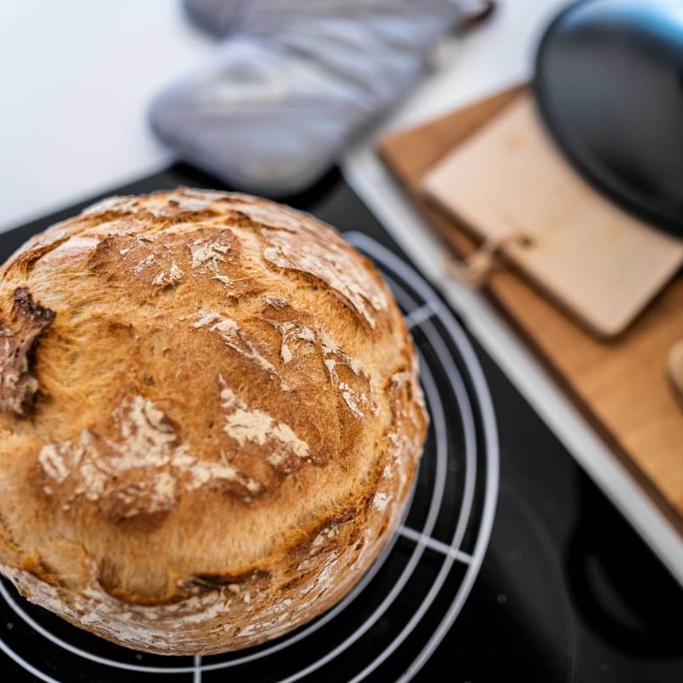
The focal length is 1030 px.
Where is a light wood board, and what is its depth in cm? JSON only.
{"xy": [554, 222], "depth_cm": 65.5}
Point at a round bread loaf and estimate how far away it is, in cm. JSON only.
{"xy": [181, 417], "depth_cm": 44.5}
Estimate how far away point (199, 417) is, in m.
0.445
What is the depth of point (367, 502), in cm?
46.8
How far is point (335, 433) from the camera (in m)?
0.465
